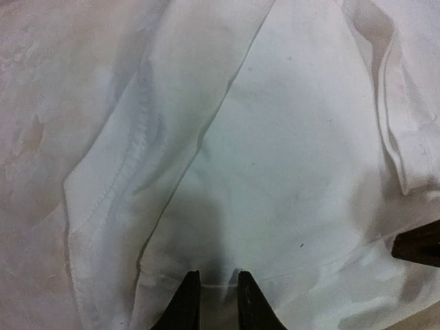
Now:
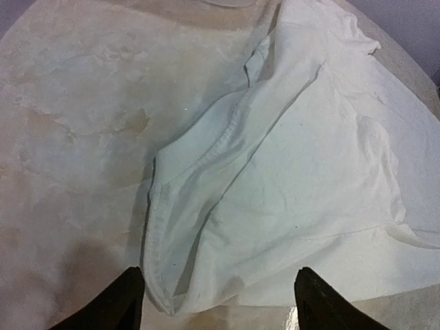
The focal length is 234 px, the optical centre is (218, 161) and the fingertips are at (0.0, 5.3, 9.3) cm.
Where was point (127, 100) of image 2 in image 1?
[21, 112]
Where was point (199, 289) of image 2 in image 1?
out of view
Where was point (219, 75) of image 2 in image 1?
[127, 23]
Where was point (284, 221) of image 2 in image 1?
[281, 239]
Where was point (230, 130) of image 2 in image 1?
[143, 114]
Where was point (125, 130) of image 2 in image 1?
[24, 152]
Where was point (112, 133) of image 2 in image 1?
[13, 161]
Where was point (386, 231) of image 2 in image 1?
out of view
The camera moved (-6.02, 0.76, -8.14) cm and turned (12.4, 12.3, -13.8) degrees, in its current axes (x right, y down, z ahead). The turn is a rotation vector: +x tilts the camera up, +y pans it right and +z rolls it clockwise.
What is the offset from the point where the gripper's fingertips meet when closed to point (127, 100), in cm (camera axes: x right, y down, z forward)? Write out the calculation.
In image 1: (21, 112)
Lens distortion: too large to triangulate
Depth by eye ≈ 16.6 cm
Right of the camera ≈ -7.0 cm
Down from the camera ≈ -4.6 cm
From the fingertips = (right, down, depth) - fingertips = (-7.0, -4.6, 16.6) - (0.0, 5.3, 9.3) = (-7.0, -9.9, 7.3) cm
If I closed now, would that point be between the fingertips? no
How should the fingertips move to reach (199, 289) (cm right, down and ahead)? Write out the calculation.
In image 1: out of view, so can't triangulate
Depth by eye ≈ 14.2 cm
Right of the camera ≈ -1.3 cm
Down from the camera ≈ 8.7 cm
From the fingertips = (right, down, depth) - fingertips = (-1.3, 8.7, 14.2) - (0.0, 5.3, 9.3) = (-1.3, 3.4, 4.9) cm
If I closed now, would that point be between the fingertips? no
